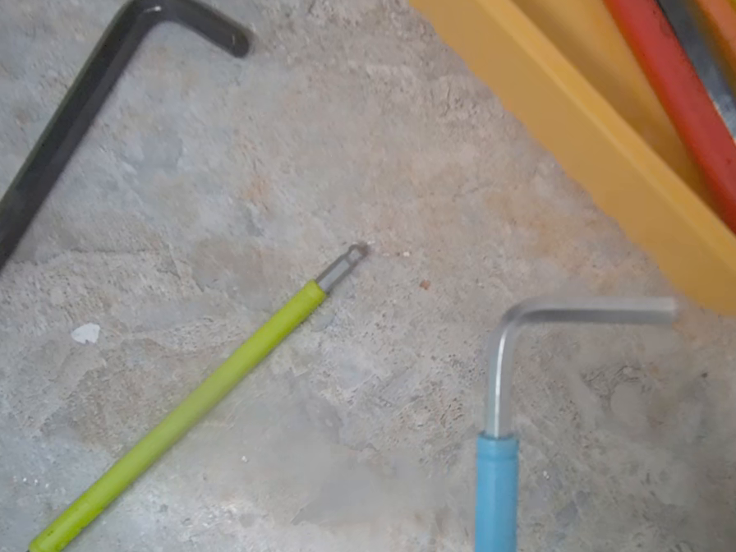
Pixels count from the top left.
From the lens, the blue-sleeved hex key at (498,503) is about 8.8 centimeters away.
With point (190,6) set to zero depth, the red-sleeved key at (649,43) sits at -4.8 centimeters.
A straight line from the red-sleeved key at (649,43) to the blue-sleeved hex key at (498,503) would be 16.4 centimeters long.
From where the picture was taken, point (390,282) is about 20.1 centimeters away.
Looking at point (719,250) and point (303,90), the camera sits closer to point (719,250).
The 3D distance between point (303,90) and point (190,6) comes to 4.8 centimeters.
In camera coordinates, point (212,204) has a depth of 22.0 centimeters.
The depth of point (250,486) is 19.9 centimeters.
